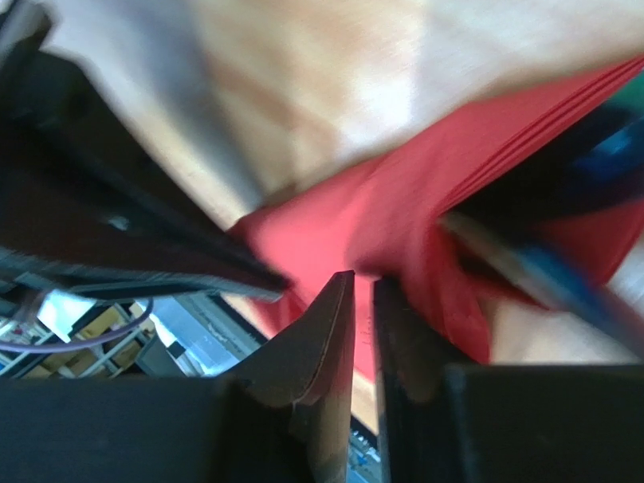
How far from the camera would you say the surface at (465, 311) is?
About 13.2 cm
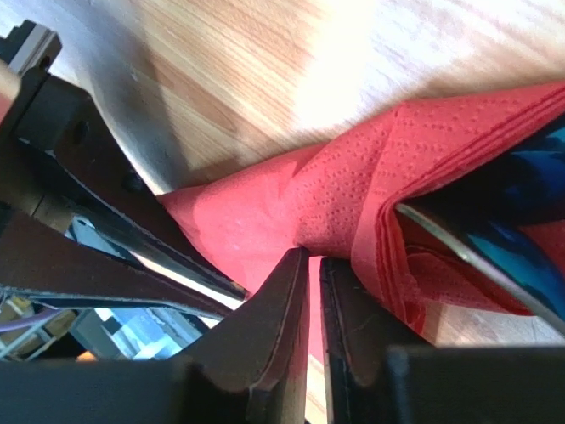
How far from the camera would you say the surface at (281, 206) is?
About 14.2 cm
